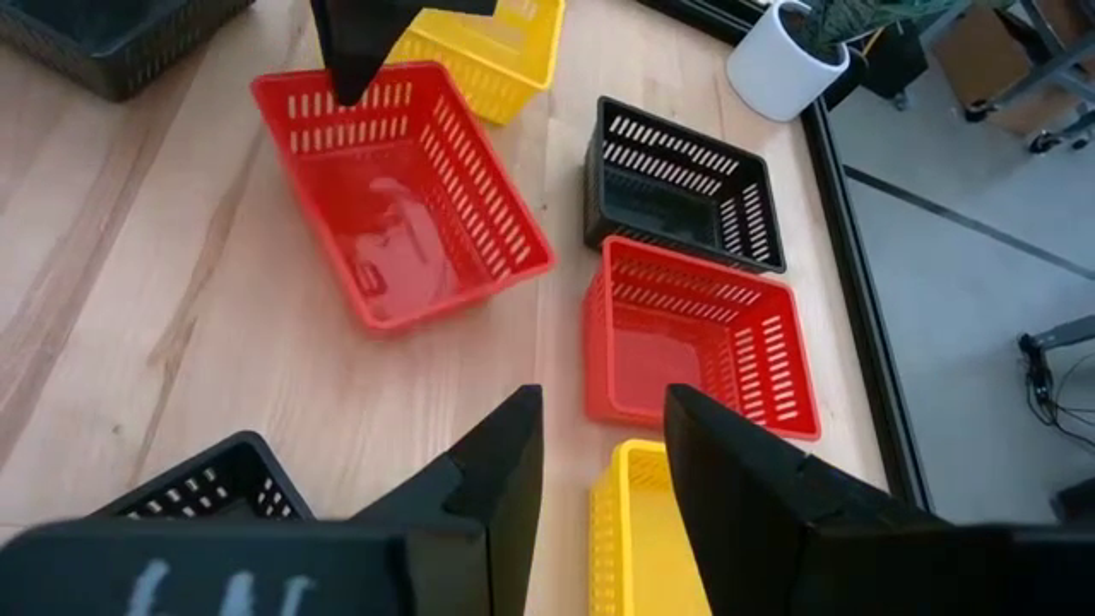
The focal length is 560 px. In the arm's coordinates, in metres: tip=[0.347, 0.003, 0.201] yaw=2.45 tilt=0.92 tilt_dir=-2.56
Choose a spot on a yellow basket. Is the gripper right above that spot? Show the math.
Yellow basket: pixel (652, 565)
Spot straight below the gripper: (424, 536)
Gap right in the image ~ 0.131 m
Gap up in the image ~ -0.010 m
Image right, in the arm's axes = (cos(yaw), sin(yaw)) = (cos(2.45), sin(2.45)) = (-0.770, 0.638)
Image up, in the arm's axes = (-sin(yaw), cos(yaw)) = (-0.638, -0.770)
Move = gap right * image right + gap up * image up = 0.131 * (-0.770, 0.638) + (-0.010) * (-0.638, -0.770) = (-0.094, 0.091) m
Target = tip + move = (0.347, 0.003) + (-0.094, 0.091) = (0.253, 0.094) m
Length of the move = sqrt((-0.094)**2 + 0.091**2) = 0.131 m
Lined up (within 0.02 m)? 0.131 >= 0.02, so no
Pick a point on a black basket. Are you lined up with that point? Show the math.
Black basket: pixel (678, 190)
Spot straight below the gripper: (424, 536)
Gap right in the image ~ 0.181 m
Gap up in the image ~ 0.278 m
Image right, in the arm's axes = (cos(yaw), sin(yaw)) = (cos(2.45), sin(2.45)) = (-0.770, 0.638)
Image up, in the arm's axes = (-sin(yaw), cos(yaw)) = (-0.638, -0.770)
Move = gap right * image right + gap up * image up = 0.181 * (-0.770, 0.638) + 0.278 * (-0.638, -0.770) = (-0.317, -0.099) m
Target = tip + move = (0.347, 0.003) + (-0.317, -0.099) = (0.030, -0.096) m
Length of the move = sqrt((-0.317)**2 + (-0.099)**2) = 0.332 m
Lined up (within 0.02 m)? 0.332 >= 0.02, so no
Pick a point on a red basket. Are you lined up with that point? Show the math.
Red basket: pixel (416, 211)
Spot straight below the gripper: (424, 536)
Gap right in the image ~ -0.028 m
Gap up in the image ~ 0.189 m
Image right, in the arm's axes = (cos(yaw), sin(yaw)) = (cos(2.45), sin(2.45)) = (-0.770, 0.638)
Image up, in the arm's axes = (-sin(yaw), cos(yaw)) = (-0.638, -0.770)
Move = gap right * image right + gap up * image up = -0.028 * (-0.770, 0.638) + 0.189 * (-0.638, -0.770) = (-0.099, -0.163) m
Target = tip + move = (0.347, 0.003) + (-0.099, -0.163) = (0.248, -0.160) m
Length of the move = sqrt((-0.099)**2 + (-0.163)**2) = 0.191 m
Lined up (within 0.02 m)? 0.191 >= 0.02, so no
